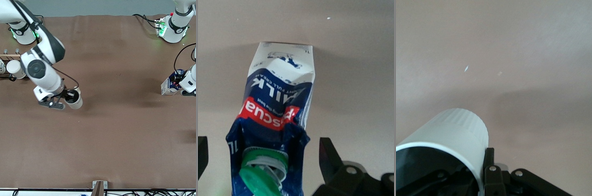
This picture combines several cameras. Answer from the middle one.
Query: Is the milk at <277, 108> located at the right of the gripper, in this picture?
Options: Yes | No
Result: Yes
